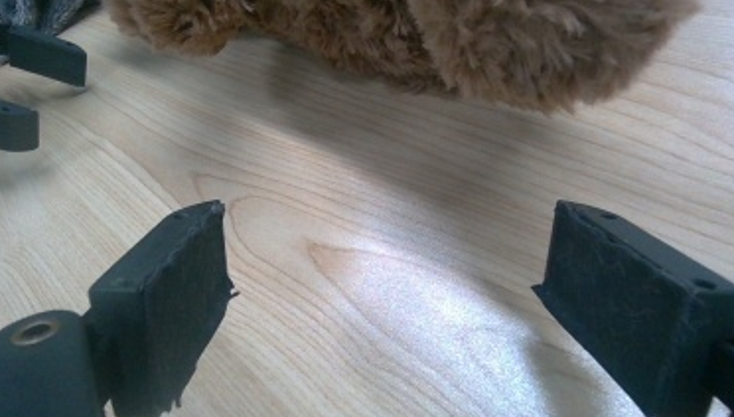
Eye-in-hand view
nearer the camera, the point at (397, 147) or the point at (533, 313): The point at (533, 313)
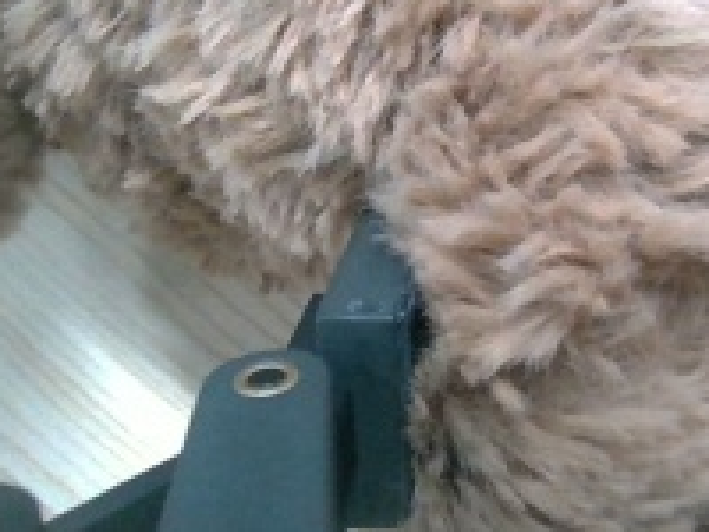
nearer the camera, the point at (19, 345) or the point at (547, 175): The point at (547, 175)
